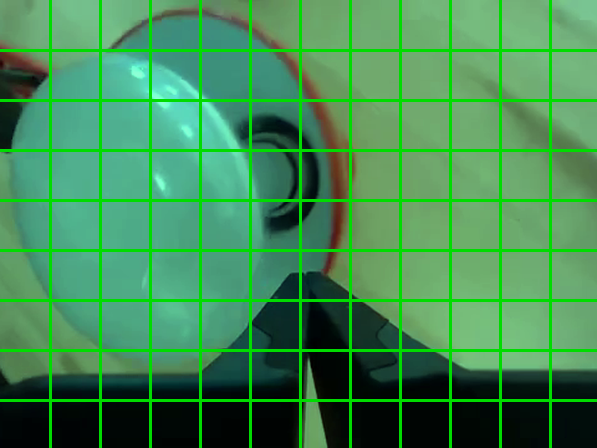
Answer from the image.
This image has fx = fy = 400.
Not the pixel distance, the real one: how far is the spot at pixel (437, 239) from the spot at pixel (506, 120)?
As the crow flies, the spot at pixel (437, 239) to the spot at pixel (506, 120) is 76 mm.
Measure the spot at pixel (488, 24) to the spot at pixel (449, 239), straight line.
In the real scene, the spot at pixel (488, 24) and the spot at pixel (449, 239) are separated by 123 mm, point to point.
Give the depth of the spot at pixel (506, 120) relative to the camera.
The distance from the camera to the spot at pixel (506, 120) is 228 mm.
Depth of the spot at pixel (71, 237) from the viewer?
The distance between the lens and the spot at pixel (71, 237) is 127 mm.
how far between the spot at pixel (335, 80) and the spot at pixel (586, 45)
The vector from the spot at pixel (335, 80) to the spot at pixel (586, 45) has a length of 134 mm.
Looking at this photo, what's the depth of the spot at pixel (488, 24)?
The spot at pixel (488, 24) lies at roughly 229 mm from the camera.
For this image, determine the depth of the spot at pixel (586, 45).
In camera coordinates, the spot at pixel (586, 45) has a depth of 216 mm.
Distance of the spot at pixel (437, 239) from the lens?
In camera coordinates, the spot at pixel (437, 239) has a depth of 242 mm.
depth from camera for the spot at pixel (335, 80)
The spot at pixel (335, 80) lies at roughly 257 mm from the camera.
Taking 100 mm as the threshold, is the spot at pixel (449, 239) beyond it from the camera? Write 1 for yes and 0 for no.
1
